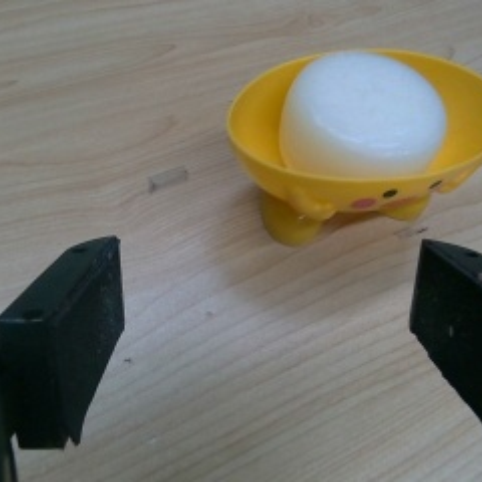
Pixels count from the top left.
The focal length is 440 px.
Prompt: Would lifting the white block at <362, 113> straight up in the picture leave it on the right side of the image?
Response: yes

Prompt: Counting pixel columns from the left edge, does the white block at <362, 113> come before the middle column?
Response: no

